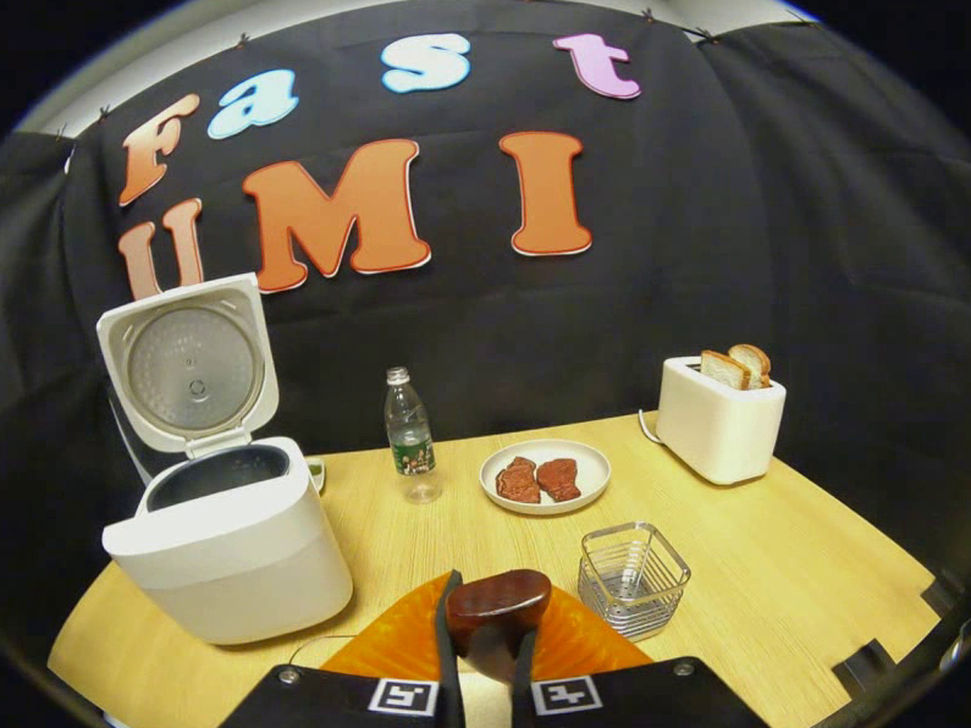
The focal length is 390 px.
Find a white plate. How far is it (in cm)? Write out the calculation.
Position in the image: (550, 448)
Opposite edges: (478, 476), (610, 476)
Size in the image = 610 - 478 = 132 px
Actual size ≈ 20.5 cm
Distance = focal length · actual size / size in the image = 390 · 20.5 / 132 = 60.6 cm
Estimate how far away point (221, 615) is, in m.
0.241
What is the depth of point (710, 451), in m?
0.490
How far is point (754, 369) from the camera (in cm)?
46.9
